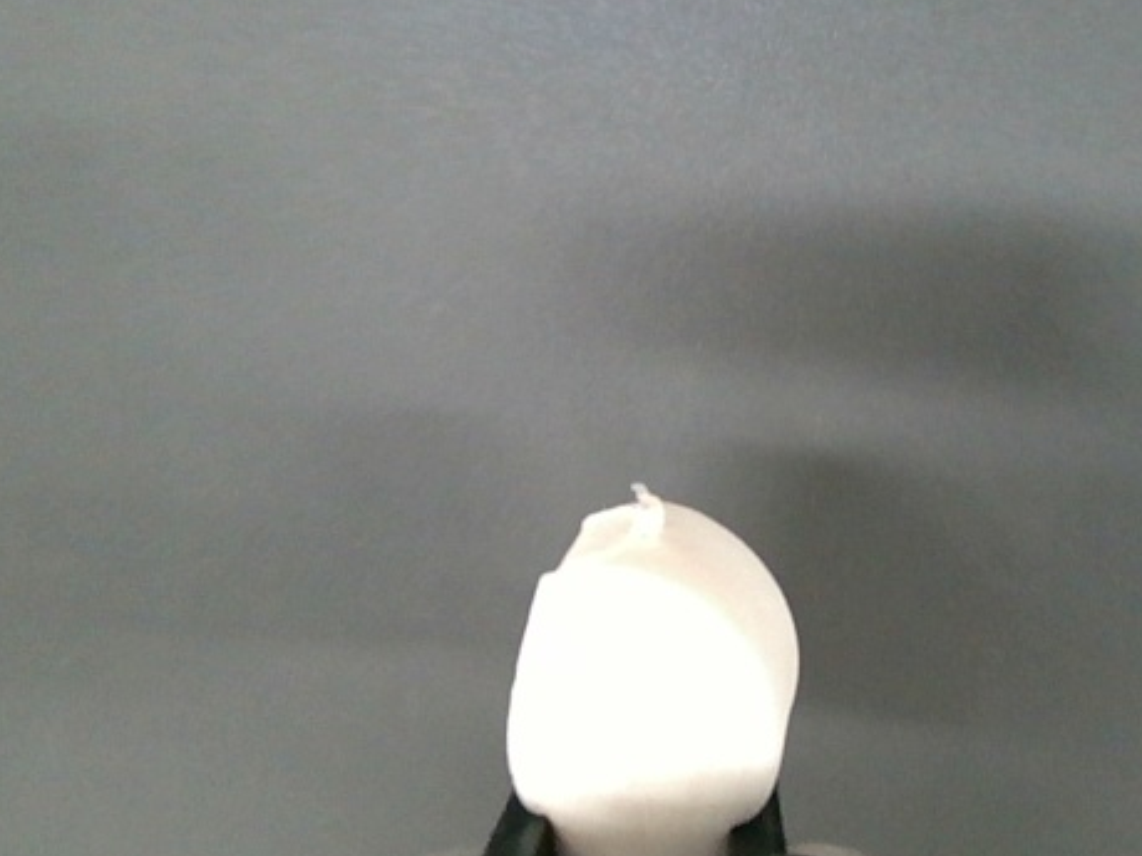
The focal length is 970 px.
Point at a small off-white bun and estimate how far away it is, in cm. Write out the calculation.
Location: (659, 661)
Opposite edges: (511, 696), (781, 750)
Span in the image = sqrt((781 - 511)^2 + (750 - 696)^2) = 275 px
Physical span ≈ 3.9 cm
Distance from the camera = focal length * physical span / span in the image = 970 * 3.9 / 275 = 13.8 cm
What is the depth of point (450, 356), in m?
0.22
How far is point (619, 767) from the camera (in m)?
0.13
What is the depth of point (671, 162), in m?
0.20
